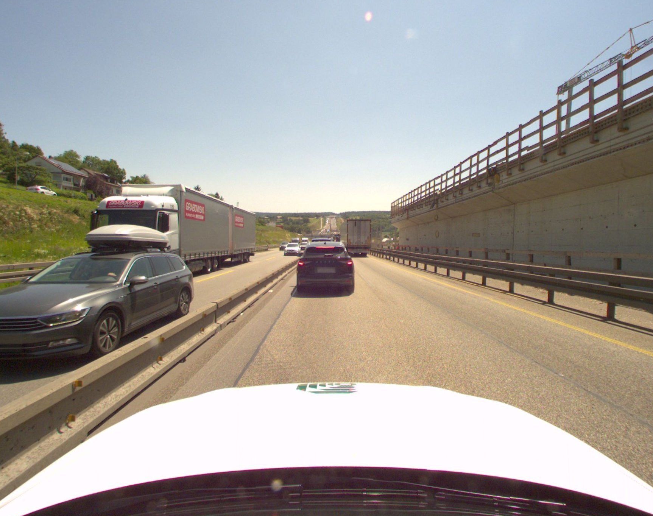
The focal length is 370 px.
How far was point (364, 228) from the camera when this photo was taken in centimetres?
3913

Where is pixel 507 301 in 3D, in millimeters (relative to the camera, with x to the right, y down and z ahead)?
(4594, 1101, 9517)

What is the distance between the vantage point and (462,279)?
15376mm

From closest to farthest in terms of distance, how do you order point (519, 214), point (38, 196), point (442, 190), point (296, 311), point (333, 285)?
point (296, 311), point (333, 285), point (519, 214), point (442, 190), point (38, 196)

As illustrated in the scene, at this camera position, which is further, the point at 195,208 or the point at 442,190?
the point at 442,190

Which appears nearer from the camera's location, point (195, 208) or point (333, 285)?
point (333, 285)

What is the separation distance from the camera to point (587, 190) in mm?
13493

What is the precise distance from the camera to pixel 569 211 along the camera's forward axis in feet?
47.7

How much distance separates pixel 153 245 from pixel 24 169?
8263 cm

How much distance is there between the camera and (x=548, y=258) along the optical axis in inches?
624

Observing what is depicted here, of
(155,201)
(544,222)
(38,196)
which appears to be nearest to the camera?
(155,201)

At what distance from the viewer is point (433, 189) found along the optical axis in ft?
92.6

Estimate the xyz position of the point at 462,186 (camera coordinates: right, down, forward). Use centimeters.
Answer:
(824, -430, 2238)

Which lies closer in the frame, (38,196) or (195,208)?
(195,208)

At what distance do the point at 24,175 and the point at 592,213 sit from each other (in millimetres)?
89526

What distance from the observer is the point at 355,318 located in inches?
295

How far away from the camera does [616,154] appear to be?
1074 cm

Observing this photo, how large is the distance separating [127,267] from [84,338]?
2.82m

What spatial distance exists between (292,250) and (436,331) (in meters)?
36.2

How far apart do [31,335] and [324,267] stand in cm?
686

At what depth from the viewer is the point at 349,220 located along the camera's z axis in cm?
3914

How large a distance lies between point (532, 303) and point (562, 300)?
1049 millimetres

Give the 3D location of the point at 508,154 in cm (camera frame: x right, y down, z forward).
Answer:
(825, -467, 1670)
